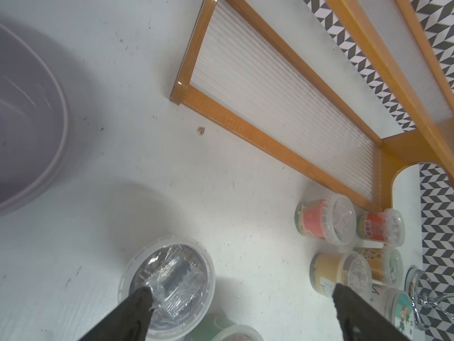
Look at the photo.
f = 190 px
distance left right from fingers to the grey bowl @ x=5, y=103, in millimetres? No need to be exact.
181 mm left, roughly.
Please tell me the depth of the grey bowl as seen from the camera. In millimetres, please. No need to be exact.
Depth: 152 mm.
From the hand camera, give the grey bowl's vertical offset from the gripper centerline. In millimetres, please. No need to be exact.
The grey bowl is 72 mm up.
